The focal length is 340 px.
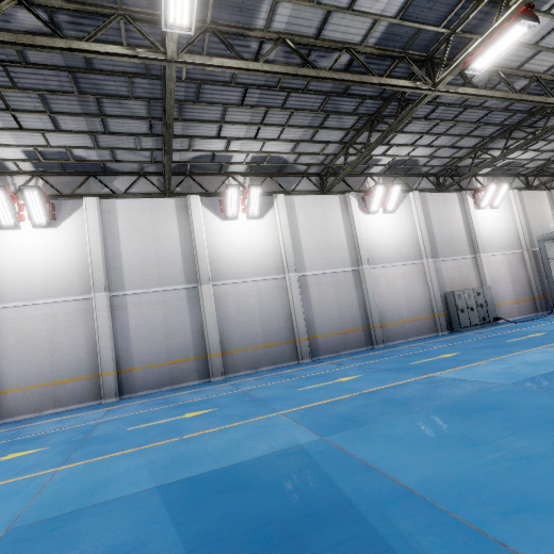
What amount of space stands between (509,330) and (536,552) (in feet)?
50.3

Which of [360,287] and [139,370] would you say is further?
[360,287]

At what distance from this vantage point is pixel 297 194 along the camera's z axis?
666 inches

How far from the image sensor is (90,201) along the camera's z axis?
1372 centimetres

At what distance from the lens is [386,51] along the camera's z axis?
10.00 metres

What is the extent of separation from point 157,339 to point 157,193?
618cm

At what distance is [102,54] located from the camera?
24.4 ft

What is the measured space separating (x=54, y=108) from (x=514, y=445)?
13.4 meters

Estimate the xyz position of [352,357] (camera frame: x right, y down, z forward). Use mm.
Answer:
(3224, 3464, 14437)

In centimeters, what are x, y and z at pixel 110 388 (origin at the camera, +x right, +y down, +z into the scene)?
(-621, 417, 1268)

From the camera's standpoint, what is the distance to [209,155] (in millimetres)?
14298

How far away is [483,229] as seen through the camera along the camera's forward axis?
20.5 m

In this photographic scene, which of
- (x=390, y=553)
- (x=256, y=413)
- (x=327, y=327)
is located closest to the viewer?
(x=390, y=553)

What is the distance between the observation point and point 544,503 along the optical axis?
8.97 feet

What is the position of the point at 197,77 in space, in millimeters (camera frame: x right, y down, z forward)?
(-2272, -5721, 10028)

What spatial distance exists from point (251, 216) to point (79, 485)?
40.9 ft

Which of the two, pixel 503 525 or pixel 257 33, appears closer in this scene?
pixel 503 525

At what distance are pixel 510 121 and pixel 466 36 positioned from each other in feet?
26.8

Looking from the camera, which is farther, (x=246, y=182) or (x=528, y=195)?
(x=528, y=195)

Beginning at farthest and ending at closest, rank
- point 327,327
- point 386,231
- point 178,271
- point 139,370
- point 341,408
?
point 386,231 > point 327,327 > point 178,271 > point 139,370 > point 341,408

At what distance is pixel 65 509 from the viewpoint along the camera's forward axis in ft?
13.5

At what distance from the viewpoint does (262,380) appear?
468 inches

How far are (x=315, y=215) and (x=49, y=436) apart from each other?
13.5 metres
